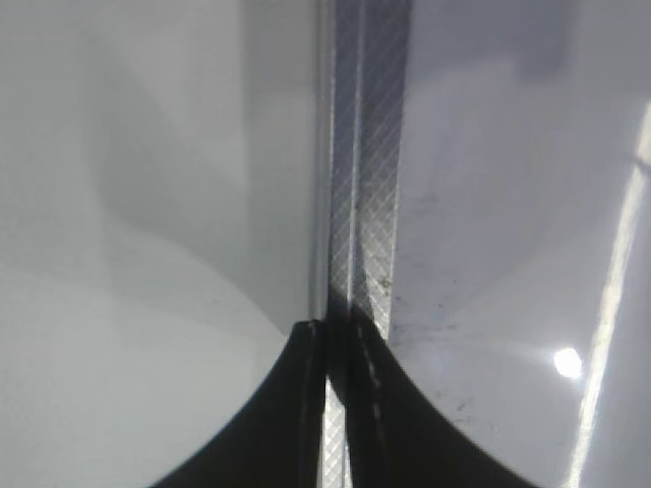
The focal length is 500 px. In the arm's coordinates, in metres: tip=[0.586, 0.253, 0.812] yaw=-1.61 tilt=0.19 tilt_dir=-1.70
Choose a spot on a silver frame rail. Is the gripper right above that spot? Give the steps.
Silver frame rail: pixel (362, 154)
Going straight down, the gripper lands at: (328, 347)
Offset right in the image ≈ 0.008 m
Offset up in the image ≈ 0.051 m
Image right, in the arm's axes = (cos(yaw), sin(yaw)) = (cos(-1.61), sin(-1.61)) = (-0.039, -0.999)
Image up, in the arm's axes = (-sin(yaw), cos(yaw)) = (0.999, -0.039)
Move = offset right * image right + offset up * image up = 0.008 * (-0.039, -0.999) + 0.051 * (0.999, -0.039) = (0.051, -0.010) m
Goal = tip + move = (0.586, 0.253) + (0.051, -0.010) = (0.637, 0.243) m
Length of the move = sqrt(0.051^2 + (-0.010)^2) = 0.052 m
Lined up (within 0.02 m)? 0.052 >= 0.02, so no
